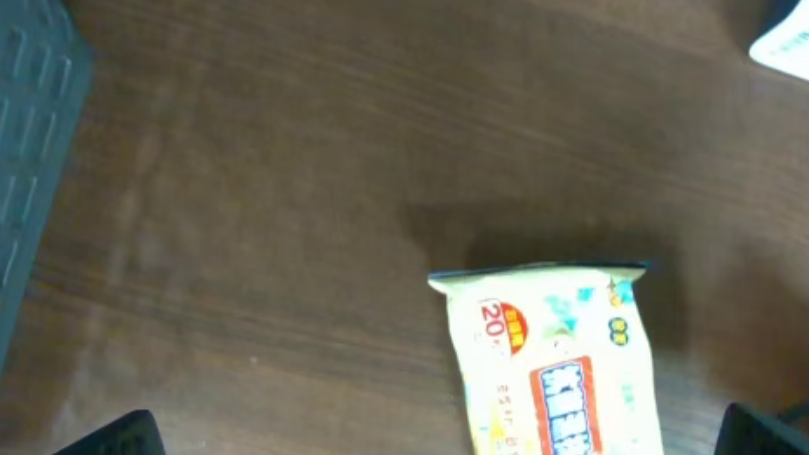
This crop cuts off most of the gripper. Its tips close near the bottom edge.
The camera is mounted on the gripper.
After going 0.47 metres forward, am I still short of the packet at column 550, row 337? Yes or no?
no
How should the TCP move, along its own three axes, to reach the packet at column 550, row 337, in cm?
6.4 centimetres right, 13.1 centimetres down and 21.1 centimetres forward
